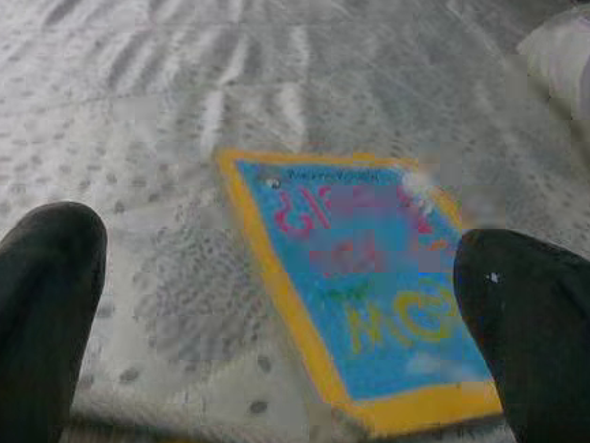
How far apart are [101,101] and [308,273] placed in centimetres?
18.9

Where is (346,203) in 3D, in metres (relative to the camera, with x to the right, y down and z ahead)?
(0.033, -0.011, 0.356)

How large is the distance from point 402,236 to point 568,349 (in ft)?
0.913

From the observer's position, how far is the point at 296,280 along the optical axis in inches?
11.34

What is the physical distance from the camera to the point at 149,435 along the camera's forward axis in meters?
0.212

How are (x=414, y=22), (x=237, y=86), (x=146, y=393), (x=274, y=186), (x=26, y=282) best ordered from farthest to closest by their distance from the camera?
1. (x=414, y=22)
2. (x=237, y=86)
3. (x=274, y=186)
4. (x=146, y=393)
5. (x=26, y=282)

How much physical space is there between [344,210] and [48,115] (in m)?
0.196

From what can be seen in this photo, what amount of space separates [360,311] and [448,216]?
5.17 inches

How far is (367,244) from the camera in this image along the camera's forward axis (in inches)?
13.02

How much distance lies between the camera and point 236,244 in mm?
302

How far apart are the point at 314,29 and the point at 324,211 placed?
325mm

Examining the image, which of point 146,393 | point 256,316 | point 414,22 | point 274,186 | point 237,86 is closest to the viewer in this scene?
point 146,393

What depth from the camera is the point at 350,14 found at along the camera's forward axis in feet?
2.222

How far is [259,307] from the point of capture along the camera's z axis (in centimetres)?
27.4

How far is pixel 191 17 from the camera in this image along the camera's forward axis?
519 mm

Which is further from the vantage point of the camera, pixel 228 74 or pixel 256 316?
pixel 228 74

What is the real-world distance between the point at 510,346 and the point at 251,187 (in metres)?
0.256

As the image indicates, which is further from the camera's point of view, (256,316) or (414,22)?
(414,22)

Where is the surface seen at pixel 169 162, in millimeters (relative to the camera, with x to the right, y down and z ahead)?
(-78, -36, 337)

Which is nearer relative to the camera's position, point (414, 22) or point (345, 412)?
point (345, 412)

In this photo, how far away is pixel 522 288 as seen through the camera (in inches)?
3.31

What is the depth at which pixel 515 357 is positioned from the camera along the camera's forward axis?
86 millimetres

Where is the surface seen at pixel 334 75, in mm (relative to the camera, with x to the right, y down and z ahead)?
(37, -137, 518)
